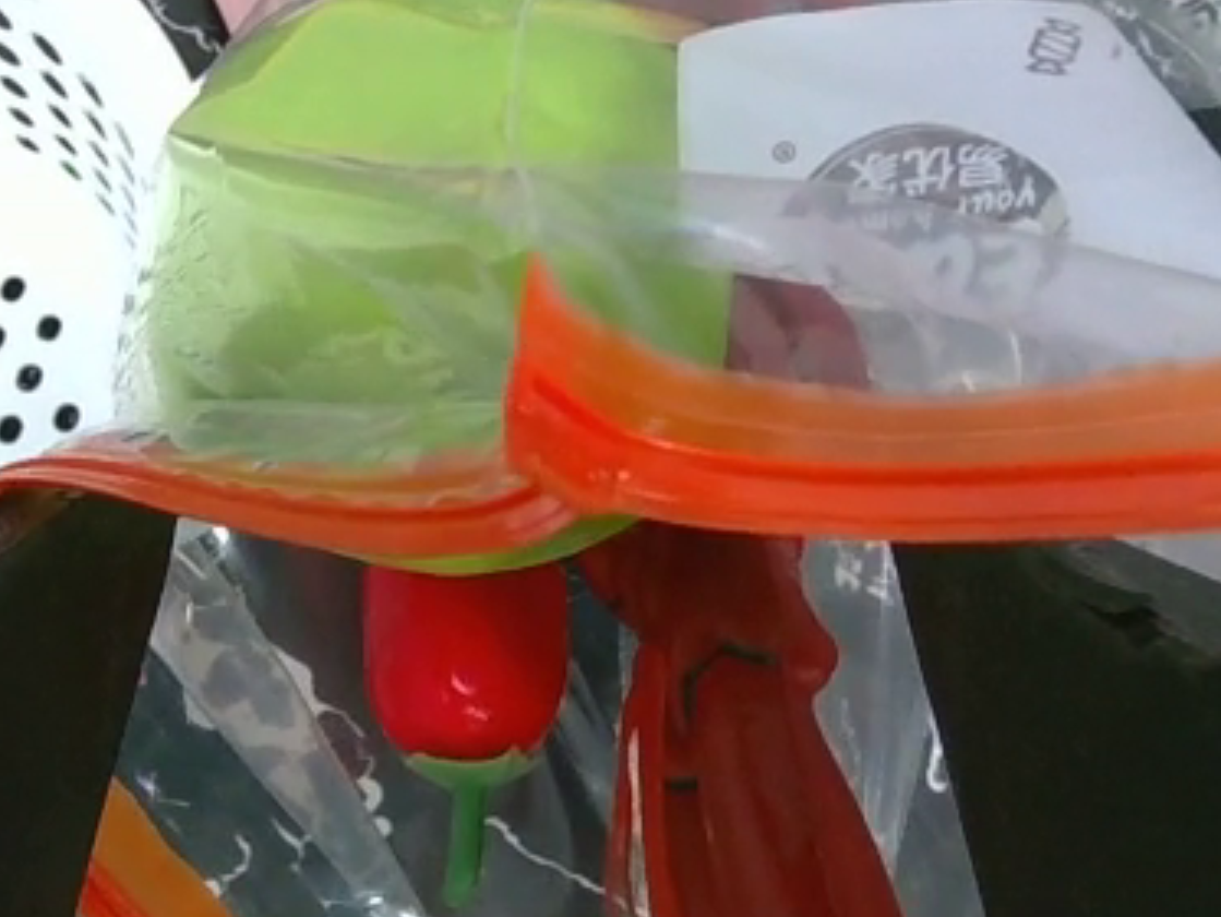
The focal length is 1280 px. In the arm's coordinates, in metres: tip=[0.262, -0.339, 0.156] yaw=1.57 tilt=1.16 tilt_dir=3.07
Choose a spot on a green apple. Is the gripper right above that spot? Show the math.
Green apple: at (410, 257)
Where the gripper would land: (528, 482)
Error right in the image ≈ -0.016 m
Error up in the image ≈ 0.015 m
Image right, in the arm's axes = (cos(yaw), sin(yaw)) = (cos(1.57), sin(1.57)) = (0.001, 1.000)
Image up, in the arm's axes = (-sin(yaw), cos(yaw)) = (-1.000, 0.001)
Move = error right * image right + error up * image up = -0.016 * (0.001, 1.000) + 0.015 * (-1.000, 0.001) = (-0.015, -0.016) m
Goal = tip + move = (0.262, -0.339) + (-0.015, -0.016) = (0.247, -0.355) m
Distance to move = sqrt((-0.015)^2 + (-0.016)^2) = 0.022 m
Lined up (within 0.02 m)? 0.022 >= 0.02, so no
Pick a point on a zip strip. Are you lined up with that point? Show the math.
Zip strip: at (967, 437)
Where the gripper would land: (528, 482)
Error right in the image ≈ 0.018 m
Error up in the image ≈ -0.008 m (measured in the arm's xy plane; from this camera angle, the point appears above the landing spot)
Image right, in the arm's axes = (cos(yaw), sin(yaw)) = (cos(1.57), sin(1.57)) = (0.001, 1.000)
Image up, in the arm's axes = (-sin(yaw), cos(yaw)) = (-1.000, 0.001)
Move = error right * image right + error up * image up = 0.018 * (0.001, 1.000) + (-0.008) * (-1.000, 0.001) = (0.008, 0.018) m
Goal = tip + move = (0.262, -0.339) + (0.008, 0.018) = (0.270, -0.321) m
Distance to move = sqrt(0.008^2 + 0.018^2) = 0.01970 m
Lined up (within 0.02 m)? 0.01970 < 0.02, so yes
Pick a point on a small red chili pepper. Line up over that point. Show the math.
Small red chili pepper: at (466, 666)
Where the gripper would land: (528, 482)
Error right in the image ≈ -0.004 m
Error up in the image ≈ -0.020 m
Image right, in the arm's axes = (cos(yaw), sin(yaw)) = (cos(1.57), sin(1.57)) = (0.001, 1.000)
Image up, in the arm's axes = (-sin(yaw), cos(yaw)) = (-1.000, 0.001)
Move = error right * image right + error up * image up = -0.004 * (0.001, 1.000) + (-0.020) * (-1.000, 0.001) = (0.020, -0.004) m
Goal = tip + move = (0.262, -0.339) + (0.020, -0.004) = (0.282, -0.343) m
Distance to move = sqrt(0.020^2 + (-0.004)^2) = 0.02040 m
Lined up to begin with (within 0.02 m)? 0.02040 >= 0.02, so no
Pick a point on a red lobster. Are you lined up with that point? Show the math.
Red lobster: at (754, 862)
Where the gripper would land: (528, 482)
Error right in the image ≈ 0.029 m
Error up in the image ≈ -0.043 m
Image right, in the arm's axes = (cos(yaw), sin(yaw)) = (cos(1.57), sin(1.57)) = (0.001, 1.000)
Image up, in the arm's axes = (-sin(yaw), cos(yaw)) = (-1.000, 0.001)
Move = error right * image right + error up * image up = 0.029 * (0.001, 1.000) + (-0.043) * (-1.000, 0.001) = (0.043, 0.029) m
Goal = tip + move = (0.262, -0.339) + (0.043, 0.029) = (0.305, -0.310) m
Distance to move = sqrt(0.043^2 + 0.029^2) = 0.052 m
Lined up (within 0.02 m)? 0.052 >= 0.02, so no
